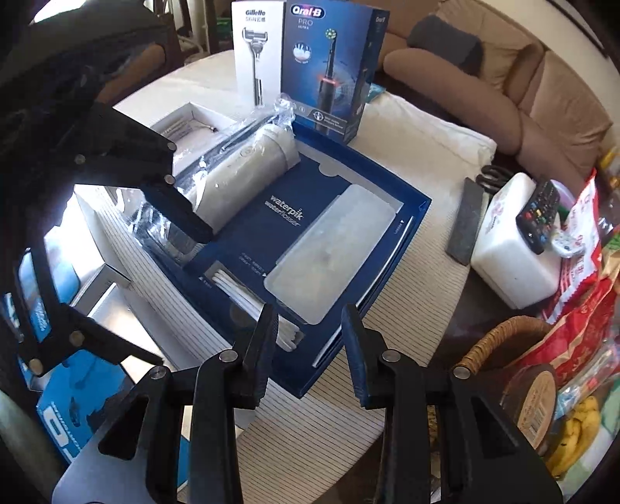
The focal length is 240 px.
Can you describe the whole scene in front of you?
I see a table covered with a pale ribbed cloth, holding an open blue Waterpik box with a plastic-wrapped white item, a translucent case and some white pieces inside. Gillette and Oral-B boxes stand behind it, and brown sofa seating is in the background. On the right are remote controls, a wicker basket, red packages and some bananas, while black gripper fingers reach in from the left and bottom.
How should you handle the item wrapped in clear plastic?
Grip it gently around its firm body, because the loose plastic wrap could slip.
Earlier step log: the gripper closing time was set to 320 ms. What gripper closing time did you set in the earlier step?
320 ms
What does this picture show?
It shows black gripper fingers around an open blue Waterpik box on a cloth-covered table, with other boxes and household items nearby.
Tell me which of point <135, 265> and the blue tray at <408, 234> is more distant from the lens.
Point <135, 265>.
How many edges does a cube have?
A cube has twelve edges.
